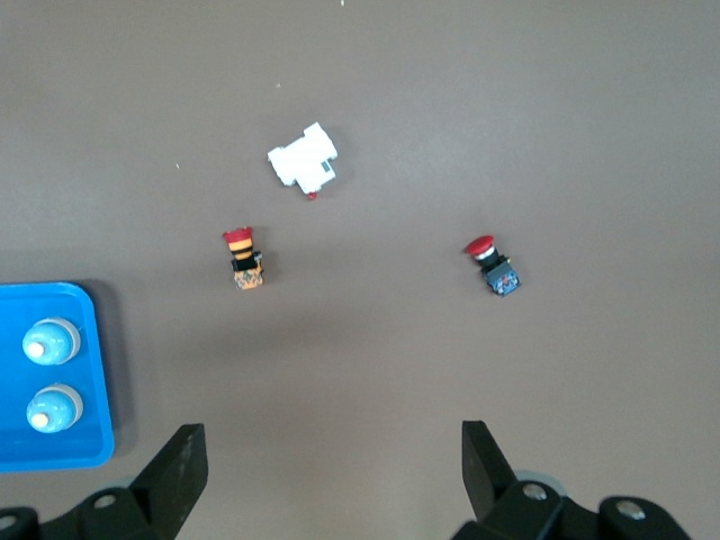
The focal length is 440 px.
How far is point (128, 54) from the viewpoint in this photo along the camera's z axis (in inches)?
21.32

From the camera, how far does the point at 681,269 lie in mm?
588

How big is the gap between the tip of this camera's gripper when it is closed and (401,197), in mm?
441

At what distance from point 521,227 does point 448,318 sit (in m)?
0.156

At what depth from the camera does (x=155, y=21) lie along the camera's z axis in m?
0.535

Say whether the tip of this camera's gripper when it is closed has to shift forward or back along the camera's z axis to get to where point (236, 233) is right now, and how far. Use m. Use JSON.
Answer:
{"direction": "forward", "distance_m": 0.388}

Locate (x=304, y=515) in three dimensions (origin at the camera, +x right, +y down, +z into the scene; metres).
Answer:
(-0.088, 0.367, 0.650)

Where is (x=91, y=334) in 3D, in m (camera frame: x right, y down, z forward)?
(-0.358, 0.083, 0.570)

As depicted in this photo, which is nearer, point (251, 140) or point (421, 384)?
point (251, 140)

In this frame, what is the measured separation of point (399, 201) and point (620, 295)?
330mm

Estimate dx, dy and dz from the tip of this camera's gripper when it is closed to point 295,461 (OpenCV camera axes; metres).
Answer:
(-0.088, 0.219, 0.472)

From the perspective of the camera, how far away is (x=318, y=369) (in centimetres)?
61.1

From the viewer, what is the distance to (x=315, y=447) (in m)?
0.631

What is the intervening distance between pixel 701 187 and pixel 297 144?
1.738 feet

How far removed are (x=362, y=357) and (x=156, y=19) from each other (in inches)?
19.97

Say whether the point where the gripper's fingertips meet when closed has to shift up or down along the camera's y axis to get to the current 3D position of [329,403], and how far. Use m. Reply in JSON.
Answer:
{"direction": "down", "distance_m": 0.128}

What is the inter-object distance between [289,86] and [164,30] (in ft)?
0.550

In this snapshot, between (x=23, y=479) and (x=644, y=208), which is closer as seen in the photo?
(x=644, y=208)

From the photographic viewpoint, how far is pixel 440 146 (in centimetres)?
56.1

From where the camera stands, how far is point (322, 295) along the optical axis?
23.39 inches

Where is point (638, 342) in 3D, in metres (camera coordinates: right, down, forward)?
(0.387, 0.099, 0.605)

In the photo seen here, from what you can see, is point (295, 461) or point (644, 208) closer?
point (644, 208)

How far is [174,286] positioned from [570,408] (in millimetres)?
584

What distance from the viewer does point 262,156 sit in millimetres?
563

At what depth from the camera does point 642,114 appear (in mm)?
554
